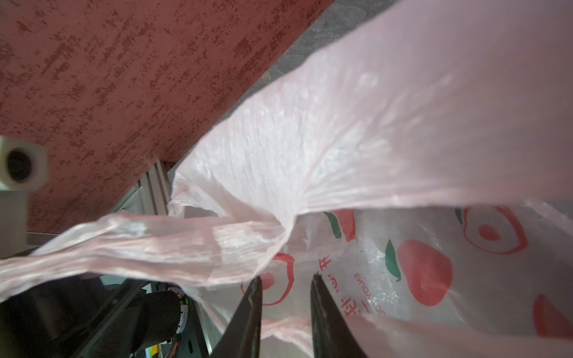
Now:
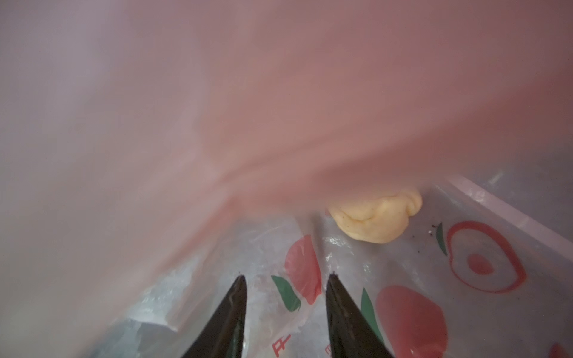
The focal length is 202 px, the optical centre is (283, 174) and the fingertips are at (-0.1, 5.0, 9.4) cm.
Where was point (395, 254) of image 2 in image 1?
[418, 218]
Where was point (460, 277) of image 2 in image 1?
[471, 240]
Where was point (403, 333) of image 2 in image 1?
[416, 273]
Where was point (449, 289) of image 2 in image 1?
[461, 248]
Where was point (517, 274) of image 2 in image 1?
[519, 242]
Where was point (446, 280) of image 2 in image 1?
[458, 241]
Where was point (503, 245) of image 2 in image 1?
[512, 220]
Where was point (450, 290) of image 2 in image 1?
[461, 249]
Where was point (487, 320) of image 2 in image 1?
[489, 272]
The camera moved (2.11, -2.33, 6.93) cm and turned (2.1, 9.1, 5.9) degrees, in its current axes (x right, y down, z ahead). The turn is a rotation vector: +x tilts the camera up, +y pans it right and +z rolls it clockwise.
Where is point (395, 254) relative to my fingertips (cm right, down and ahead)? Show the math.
In image 1: (418, 218)
Lens distortion: small
Corrected for the turn = (418, 218) rotated by (-2.1, -9.1, -5.9) degrees = (380, 210)
Shift in y = 210 - 254 = -44 px
Pixels from centre = 210 - 174 = 36 px
Depth = (focal length * move down - pixels from centre * move ahead) / shift = (202 * (-2.33) - 36 * 6.93) / (-44) = (-470.66 - 249.48) / (-44) = -720.14 / (-44) = 16.4 cm
Right of the camera: about 9.2 cm
Down from the camera: about 6.1 cm
Offset = (right, down, depth) - fingertips = (9.2, 6.1, 16.4) - (-0.1, 5.0, 9.4) = (9.3, 1.1, 7.0) cm
Between the fingers? no
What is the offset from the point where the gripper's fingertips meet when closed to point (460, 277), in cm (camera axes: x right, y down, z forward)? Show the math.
In image 1: (471, 240)
Lens distortion: small
Corrected for the turn = (471, 240) rotated by (-2.1, -9.1, -5.9) degrees = (425, 224)
Shift in y = 224 - 277 = -53 px
Pixels from centre = 224 - 174 = 50 px
Depth = (focal length * move down - pixels from centre * move ahead) / shift = (202 * (-2.33) - 50 * 6.93) / (-53) = (-470.66 - 346.5) / (-53) = -817.16 / (-53) = 15.4 cm
Right of the camera: about 13.7 cm
Down from the camera: about 7.4 cm
Offset = (right, down, depth) - fingertips = (13.7, 7.4, 15.4) - (-0.1, 5.0, 9.4) = (13.8, 2.4, 6.0) cm
Between the fingers? no
